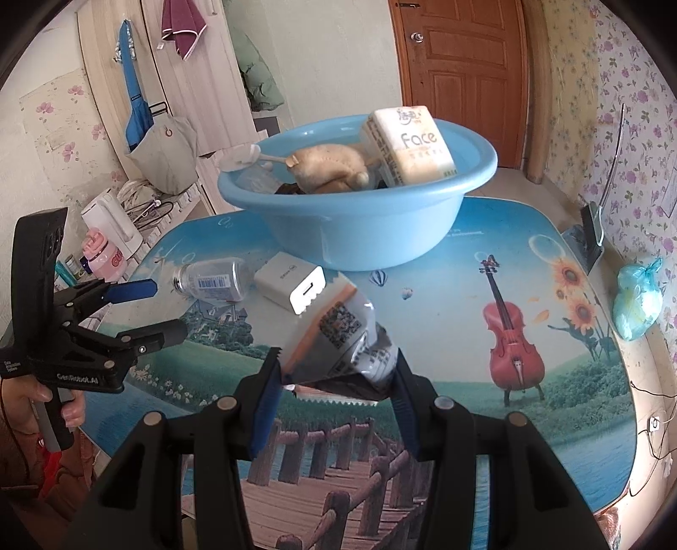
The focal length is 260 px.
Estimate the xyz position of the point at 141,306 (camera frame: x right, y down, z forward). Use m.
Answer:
(-0.232, 0.024, 0.246)

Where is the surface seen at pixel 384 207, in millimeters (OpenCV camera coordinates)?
(25, -39, 125)

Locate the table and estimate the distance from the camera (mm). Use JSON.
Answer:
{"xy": [444, 296], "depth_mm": 189}

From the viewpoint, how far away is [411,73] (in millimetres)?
1059

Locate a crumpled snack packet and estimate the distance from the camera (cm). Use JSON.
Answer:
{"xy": [339, 343], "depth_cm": 9.8}

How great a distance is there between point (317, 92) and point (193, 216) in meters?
1.000

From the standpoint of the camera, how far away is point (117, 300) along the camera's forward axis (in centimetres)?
17.8

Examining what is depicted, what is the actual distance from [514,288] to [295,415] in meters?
0.195

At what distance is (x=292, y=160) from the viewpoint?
12.8 cm

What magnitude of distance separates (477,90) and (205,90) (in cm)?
146.1

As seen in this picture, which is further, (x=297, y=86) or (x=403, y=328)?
(x=297, y=86)

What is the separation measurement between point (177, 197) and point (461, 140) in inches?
37.25

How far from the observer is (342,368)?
96 millimetres

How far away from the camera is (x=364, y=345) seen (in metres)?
0.098

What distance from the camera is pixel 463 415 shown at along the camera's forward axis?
67 millimetres

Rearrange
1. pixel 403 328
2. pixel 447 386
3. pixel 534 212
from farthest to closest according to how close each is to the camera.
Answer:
pixel 534 212 → pixel 403 328 → pixel 447 386

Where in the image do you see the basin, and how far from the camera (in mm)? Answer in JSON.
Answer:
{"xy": [360, 237], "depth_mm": 167}

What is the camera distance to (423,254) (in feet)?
0.734

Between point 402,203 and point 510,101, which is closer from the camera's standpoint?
point 402,203

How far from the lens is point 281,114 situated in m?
1.302
